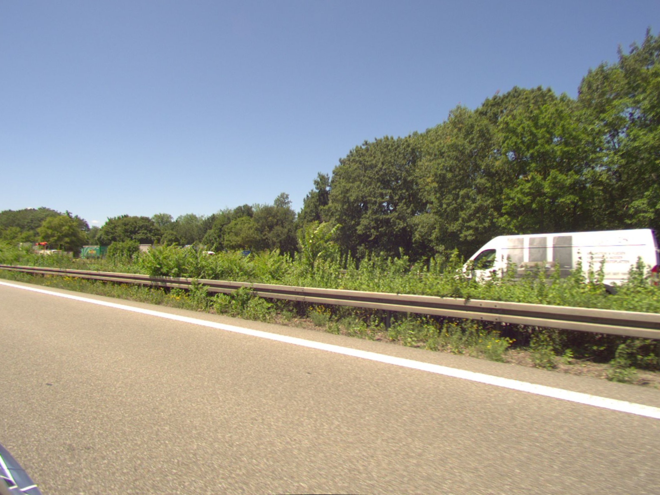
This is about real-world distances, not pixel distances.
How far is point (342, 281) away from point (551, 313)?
456cm

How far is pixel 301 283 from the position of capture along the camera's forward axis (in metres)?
9.26

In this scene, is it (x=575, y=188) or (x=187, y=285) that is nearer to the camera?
(x=187, y=285)

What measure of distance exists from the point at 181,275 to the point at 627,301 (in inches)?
442

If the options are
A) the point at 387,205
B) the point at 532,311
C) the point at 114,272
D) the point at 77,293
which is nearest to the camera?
the point at 532,311

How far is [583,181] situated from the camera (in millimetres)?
33459

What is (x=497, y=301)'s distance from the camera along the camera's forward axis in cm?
609

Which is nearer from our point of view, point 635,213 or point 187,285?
point 187,285

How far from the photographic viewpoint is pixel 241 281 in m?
9.95

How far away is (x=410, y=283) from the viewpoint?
23.9 ft

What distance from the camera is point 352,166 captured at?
57232mm

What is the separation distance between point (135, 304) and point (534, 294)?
10.0 meters

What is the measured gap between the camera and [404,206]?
4784 cm

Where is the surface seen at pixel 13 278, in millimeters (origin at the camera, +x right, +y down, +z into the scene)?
(-17610, 1683, 22569)

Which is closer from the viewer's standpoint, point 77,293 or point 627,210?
point 77,293

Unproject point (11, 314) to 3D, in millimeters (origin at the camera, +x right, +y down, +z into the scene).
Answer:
(-7533, 1545, 9585)

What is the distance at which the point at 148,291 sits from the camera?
1271 cm

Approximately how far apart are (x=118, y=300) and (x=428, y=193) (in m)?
42.4

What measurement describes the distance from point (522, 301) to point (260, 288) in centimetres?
564

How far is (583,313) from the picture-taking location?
5.44 metres

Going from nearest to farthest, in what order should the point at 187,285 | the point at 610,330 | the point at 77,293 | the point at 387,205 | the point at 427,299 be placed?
the point at 610,330
the point at 427,299
the point at 187,285
the point at 77,293
the point at 387,205

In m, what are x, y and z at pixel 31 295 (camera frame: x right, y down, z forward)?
(-10.37, 1.61, 14.11)

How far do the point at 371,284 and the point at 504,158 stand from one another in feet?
102
